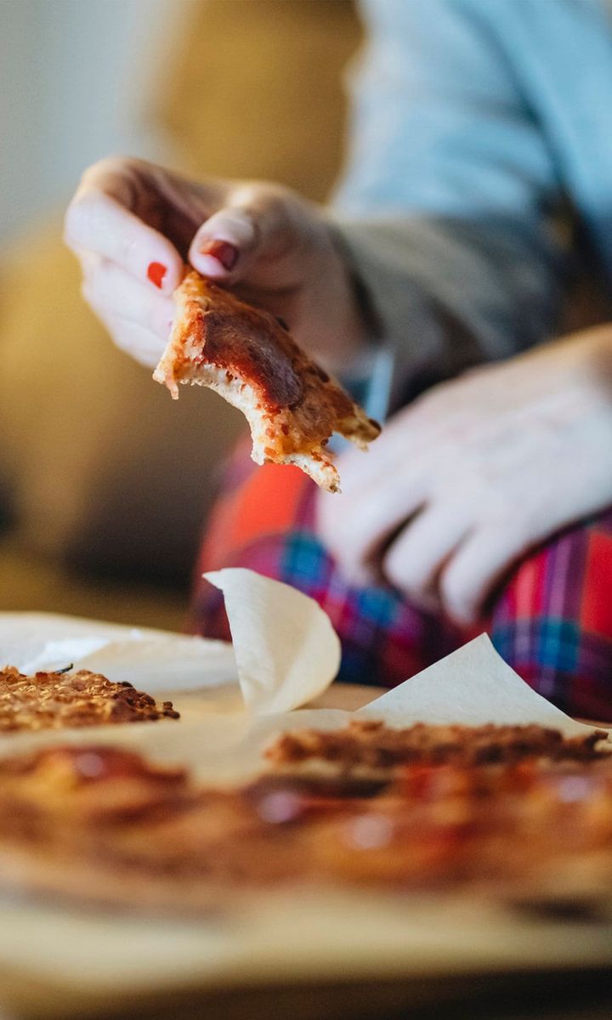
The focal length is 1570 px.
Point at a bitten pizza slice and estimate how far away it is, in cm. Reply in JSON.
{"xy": [261, 379], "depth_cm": 55.6}
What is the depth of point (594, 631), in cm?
70.5
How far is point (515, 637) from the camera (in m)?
0.722
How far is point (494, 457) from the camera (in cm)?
74.1
